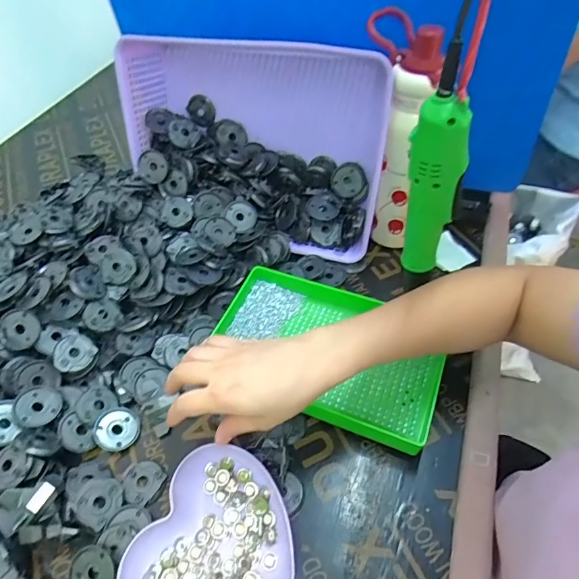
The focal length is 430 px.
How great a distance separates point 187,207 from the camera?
55.5 cm

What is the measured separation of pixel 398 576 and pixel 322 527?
0.071m

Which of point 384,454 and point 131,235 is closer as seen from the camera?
point 384,454

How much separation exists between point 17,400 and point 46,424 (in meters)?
0.039

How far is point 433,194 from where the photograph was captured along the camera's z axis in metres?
0.354

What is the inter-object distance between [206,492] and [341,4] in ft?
1.496

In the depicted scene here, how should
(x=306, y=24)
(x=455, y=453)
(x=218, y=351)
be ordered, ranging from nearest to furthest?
(x=218, y=351)
(x=455, y=453)
(x=306, y=24)

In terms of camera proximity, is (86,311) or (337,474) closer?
(337,474)

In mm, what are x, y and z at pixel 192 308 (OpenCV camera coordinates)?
(-119, 23, 528)

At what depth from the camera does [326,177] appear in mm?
591

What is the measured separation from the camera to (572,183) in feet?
3.390

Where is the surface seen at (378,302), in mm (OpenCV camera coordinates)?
(103, 15, 493)

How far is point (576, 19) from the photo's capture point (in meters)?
0.445

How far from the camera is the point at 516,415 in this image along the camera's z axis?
3.608 feet

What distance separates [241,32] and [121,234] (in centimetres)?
30.3

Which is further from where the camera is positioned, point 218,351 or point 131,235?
point 131,235

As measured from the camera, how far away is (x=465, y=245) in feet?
1.895

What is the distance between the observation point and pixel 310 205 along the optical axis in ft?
1.860

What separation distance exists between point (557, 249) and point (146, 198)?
2.616ft

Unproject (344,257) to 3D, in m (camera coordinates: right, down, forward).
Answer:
(0.073, -0.042, 0.568)

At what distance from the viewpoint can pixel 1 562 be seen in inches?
13.48

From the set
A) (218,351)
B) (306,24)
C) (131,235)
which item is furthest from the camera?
(131,235)

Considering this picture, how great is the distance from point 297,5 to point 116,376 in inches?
17.20
